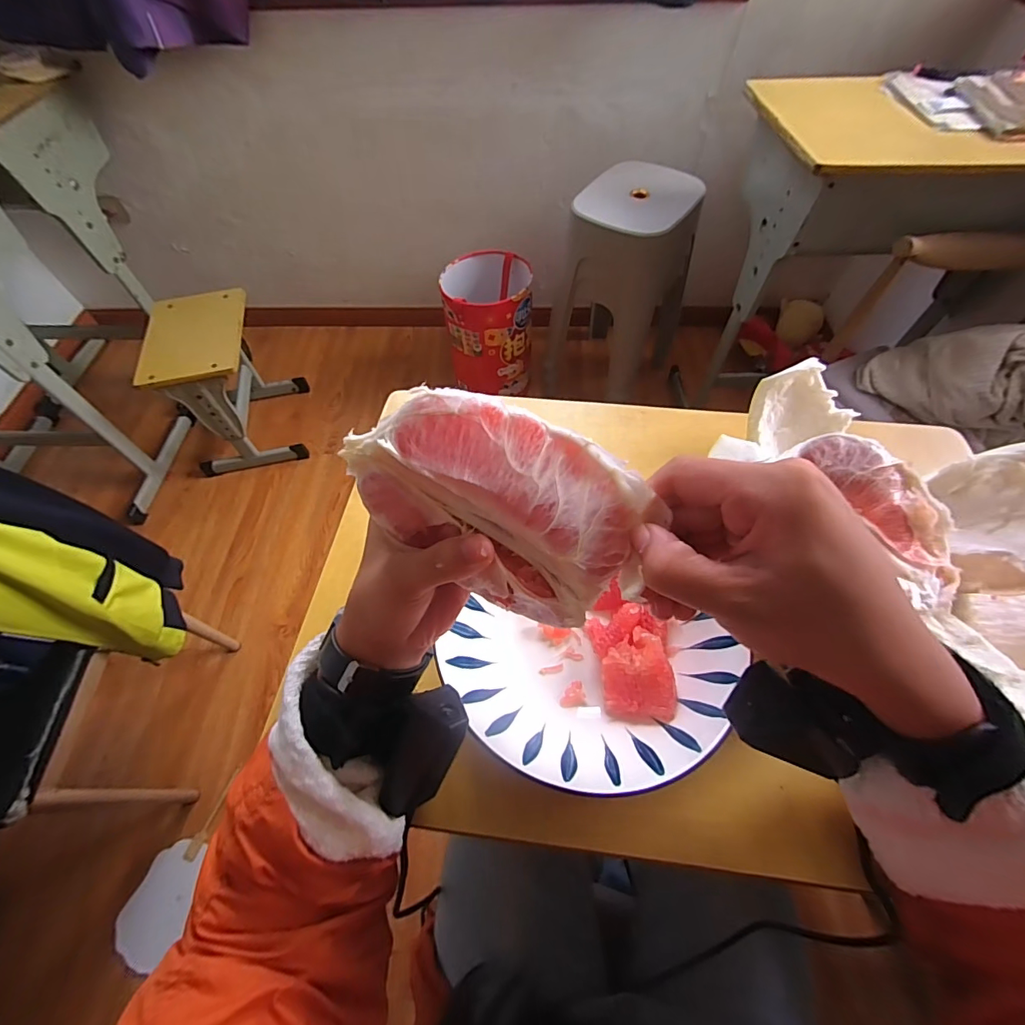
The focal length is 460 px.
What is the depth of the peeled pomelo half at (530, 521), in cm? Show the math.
Edges: (369, 430), (639, 592)
Real span ≈ 15.1 cm
Apparent span = √((639 - 369)² + (592 - 430)²) = 315 px
Depth = focal length × real span / apparent span = 460 × 15.1 / 315 = 22.1 cm
